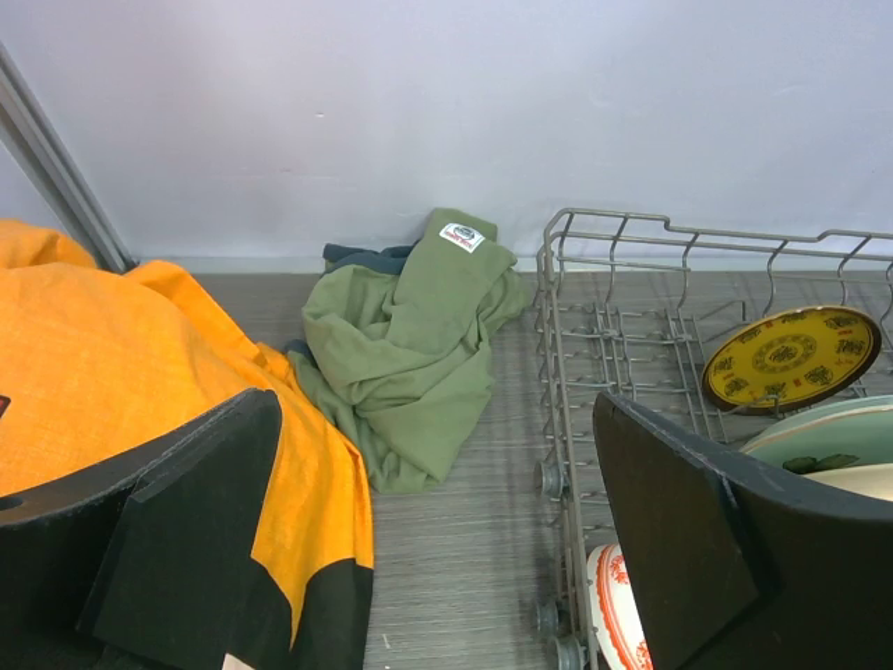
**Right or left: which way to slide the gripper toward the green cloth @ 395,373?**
left

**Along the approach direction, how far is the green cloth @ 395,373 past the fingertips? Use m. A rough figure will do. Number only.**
0.20

